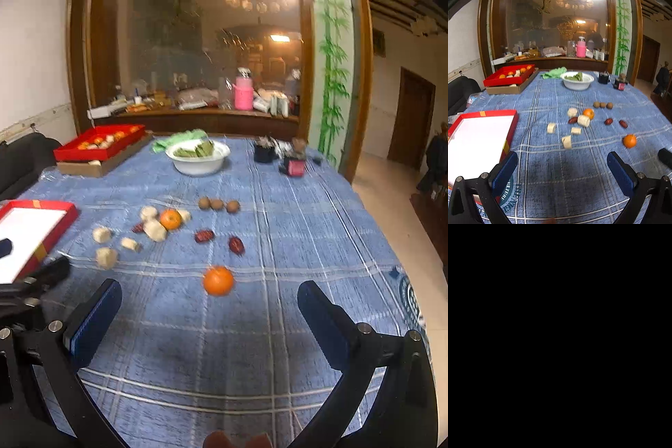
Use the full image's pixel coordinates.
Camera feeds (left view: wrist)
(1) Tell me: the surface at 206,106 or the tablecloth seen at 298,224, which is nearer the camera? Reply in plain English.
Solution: It looks like the tablecloth seen at 298,224 is nearer.
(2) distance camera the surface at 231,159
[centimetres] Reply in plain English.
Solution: Around 56.5 cm.
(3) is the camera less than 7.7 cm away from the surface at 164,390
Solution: no
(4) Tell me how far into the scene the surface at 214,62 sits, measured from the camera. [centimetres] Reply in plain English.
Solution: It's 82.7 cm away.
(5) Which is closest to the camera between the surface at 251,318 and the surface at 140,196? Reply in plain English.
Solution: The surface at 251,318 is nearer the lens.
